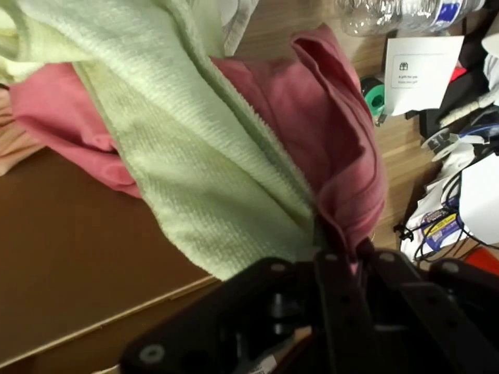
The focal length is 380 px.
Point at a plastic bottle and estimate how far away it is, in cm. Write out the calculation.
Position in the image: (371, 17)
Edge pixels: (341, 18), (462, 18)
Size in pixels = 462 − 341 = 121 px
Actual size ≈ 14.7 cm
Depth = focal length × actual size ÷ size in pixels = 380 × 14.7 ÷ 121 = 46.2 cm
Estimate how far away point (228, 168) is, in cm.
16.1
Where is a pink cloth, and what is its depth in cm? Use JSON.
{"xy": [302, 92], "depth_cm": 17.0}
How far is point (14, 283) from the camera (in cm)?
27.5
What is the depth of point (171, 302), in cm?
25.7
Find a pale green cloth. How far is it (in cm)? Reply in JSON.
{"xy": [228, 195], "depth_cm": 15.9}
